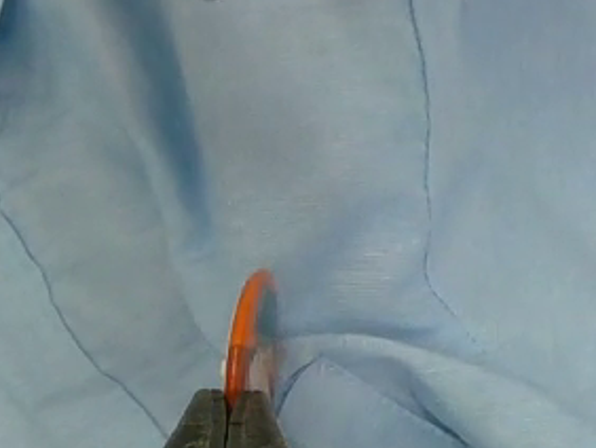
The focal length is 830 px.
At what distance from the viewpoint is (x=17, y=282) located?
0.793ft

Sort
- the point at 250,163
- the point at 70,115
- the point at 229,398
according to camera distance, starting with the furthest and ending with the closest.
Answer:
the point at 70,115 → the point at 250,163 → the point at 229,398

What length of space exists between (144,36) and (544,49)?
0.120 metres

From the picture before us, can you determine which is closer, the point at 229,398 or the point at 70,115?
the point at 229,398

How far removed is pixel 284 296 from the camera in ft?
0.681

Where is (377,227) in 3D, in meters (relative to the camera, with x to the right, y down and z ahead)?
(0.020, 0.001, 0.218)

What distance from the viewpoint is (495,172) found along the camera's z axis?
0.817ft

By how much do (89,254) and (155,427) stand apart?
0.055m

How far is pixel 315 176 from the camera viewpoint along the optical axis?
0.217 m

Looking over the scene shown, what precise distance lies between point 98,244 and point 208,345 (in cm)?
4.4

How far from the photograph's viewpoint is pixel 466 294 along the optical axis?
0.771ft

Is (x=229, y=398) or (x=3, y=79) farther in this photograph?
(x=3, y=79)

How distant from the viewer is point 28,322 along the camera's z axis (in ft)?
0.793

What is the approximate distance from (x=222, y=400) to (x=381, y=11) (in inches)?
5.51

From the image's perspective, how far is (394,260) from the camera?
0.217 meters

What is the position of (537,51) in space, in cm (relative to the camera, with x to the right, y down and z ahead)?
(7.2, -5.1, 25.8)

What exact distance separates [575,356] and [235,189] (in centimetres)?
10.7

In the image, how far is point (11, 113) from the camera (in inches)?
9.59

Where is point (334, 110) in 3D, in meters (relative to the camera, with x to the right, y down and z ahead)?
(0.009, -0.029, 0.223)

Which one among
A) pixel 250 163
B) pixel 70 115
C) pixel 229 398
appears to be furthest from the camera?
pixel 70 115

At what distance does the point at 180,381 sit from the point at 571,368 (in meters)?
0.112

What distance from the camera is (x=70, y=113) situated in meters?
0.241

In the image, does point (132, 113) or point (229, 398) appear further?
point (132, 113)
